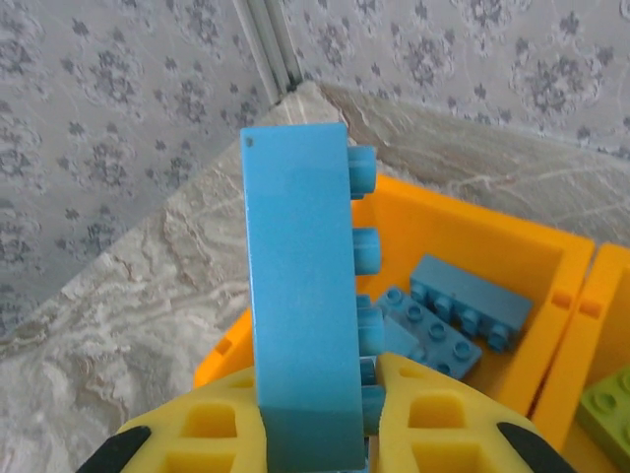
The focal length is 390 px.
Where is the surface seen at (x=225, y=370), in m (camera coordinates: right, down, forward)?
(-0.041, 0.060, 0.173)

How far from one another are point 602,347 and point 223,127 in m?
0.435

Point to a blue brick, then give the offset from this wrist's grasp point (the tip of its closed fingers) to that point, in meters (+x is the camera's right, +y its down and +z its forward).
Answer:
[300, 315], offset (-0.004, -0.022, -0.027)

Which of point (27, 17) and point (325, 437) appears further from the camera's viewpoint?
point (27, 17)

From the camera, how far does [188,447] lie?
5.8cm

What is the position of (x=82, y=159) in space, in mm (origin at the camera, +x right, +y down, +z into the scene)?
(-230, -76, 374)

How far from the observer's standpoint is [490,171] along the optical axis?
304mm

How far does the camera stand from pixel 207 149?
478mm

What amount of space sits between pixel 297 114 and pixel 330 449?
390mm

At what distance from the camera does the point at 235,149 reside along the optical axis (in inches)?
15.91

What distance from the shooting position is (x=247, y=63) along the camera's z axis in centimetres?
46.9

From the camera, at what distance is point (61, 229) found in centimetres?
38.6

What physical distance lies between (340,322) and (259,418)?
0.070 feet

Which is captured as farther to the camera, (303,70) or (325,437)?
(303,70)

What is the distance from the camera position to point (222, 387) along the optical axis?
77mm

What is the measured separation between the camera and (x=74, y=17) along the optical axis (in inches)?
12.76

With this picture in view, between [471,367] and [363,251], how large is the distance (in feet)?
0.519

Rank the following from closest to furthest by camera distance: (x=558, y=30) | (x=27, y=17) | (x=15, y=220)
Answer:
(x=558, y=30) → (x=27, y=17) → (x=15, y=220)
